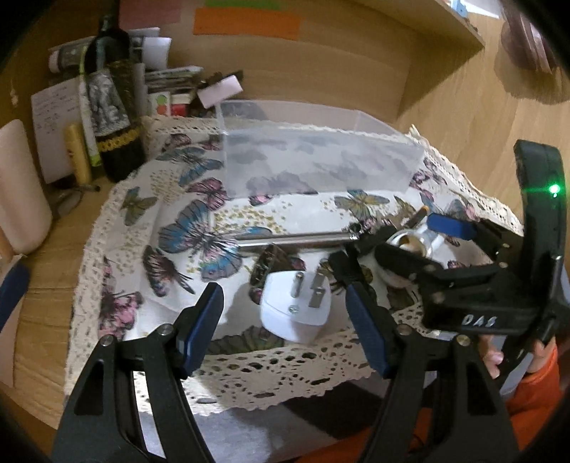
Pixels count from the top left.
Estimate the camera's range to point [166, 209]. No need to be exact. Tell me briefly. -> 0.19 m or so.
What's the range from the camera to point [388, 304]? No need to be exact. Tell me briefly. -> 0.15 m from the camera.
Depth to point [429, 189], please. No need to be exact. Tell me briefly. -> Maybe 0.32 m.
